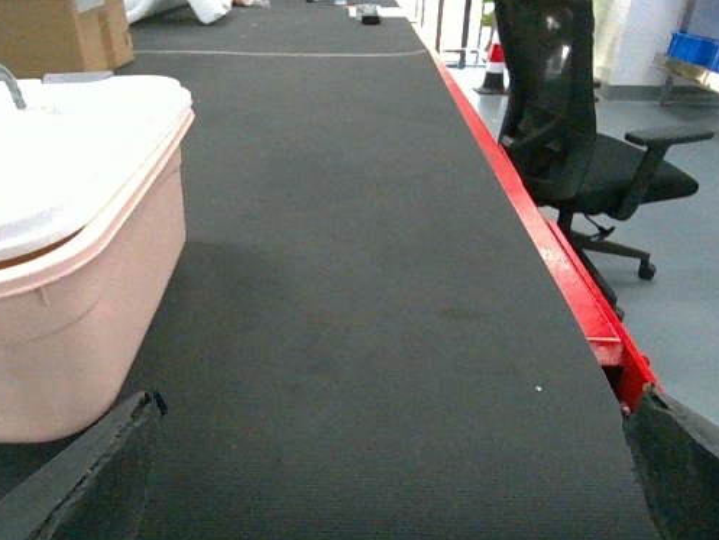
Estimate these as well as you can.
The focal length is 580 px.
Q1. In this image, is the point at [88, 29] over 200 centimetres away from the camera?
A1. No.

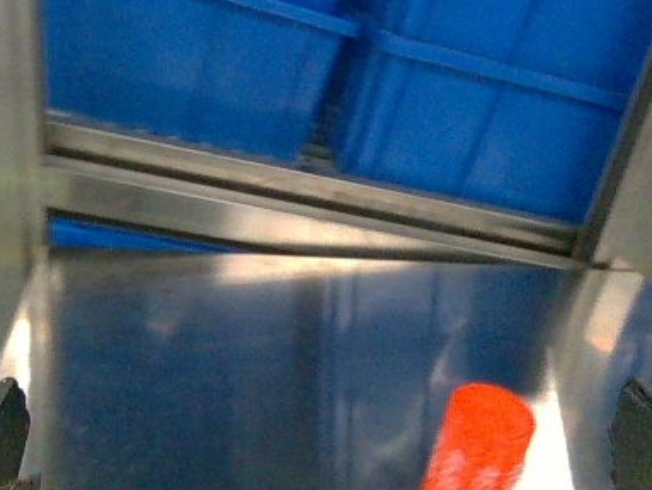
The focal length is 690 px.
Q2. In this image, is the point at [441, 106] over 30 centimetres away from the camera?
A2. Yes.

